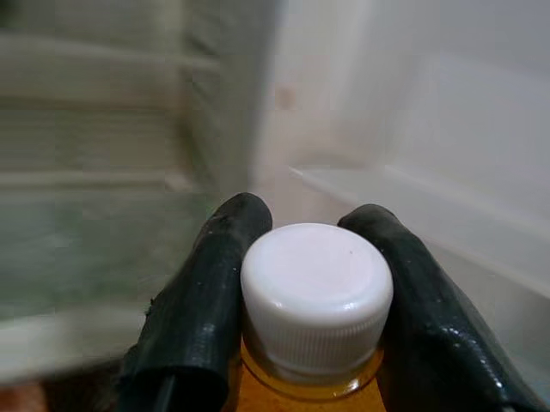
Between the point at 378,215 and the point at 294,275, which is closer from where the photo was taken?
the point at 294,275

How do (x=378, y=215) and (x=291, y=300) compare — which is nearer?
(x=291, y=300)

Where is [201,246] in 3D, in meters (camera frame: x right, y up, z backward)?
(-0.014, -0.009, -0.069)

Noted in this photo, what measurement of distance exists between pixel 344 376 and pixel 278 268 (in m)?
0.02

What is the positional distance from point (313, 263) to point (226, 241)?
0.02 meters

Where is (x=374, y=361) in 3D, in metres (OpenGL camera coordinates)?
(0.020, -0.031, -0.068)

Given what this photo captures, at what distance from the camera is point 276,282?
0.06 metres

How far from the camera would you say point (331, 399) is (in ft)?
0.21

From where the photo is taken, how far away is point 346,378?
0.210 feet

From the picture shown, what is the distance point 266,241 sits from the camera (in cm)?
6.9

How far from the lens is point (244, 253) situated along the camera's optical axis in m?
0.07

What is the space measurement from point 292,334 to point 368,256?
0.02 meters

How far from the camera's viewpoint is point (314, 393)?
0.212 ft

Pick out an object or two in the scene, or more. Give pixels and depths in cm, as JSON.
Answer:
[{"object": "white-capped orange bottle", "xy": [315, 301], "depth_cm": 5.8}]

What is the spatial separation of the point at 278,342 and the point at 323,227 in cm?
2.5

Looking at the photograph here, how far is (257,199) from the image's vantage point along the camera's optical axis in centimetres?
9.7

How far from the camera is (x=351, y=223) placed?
0.09m
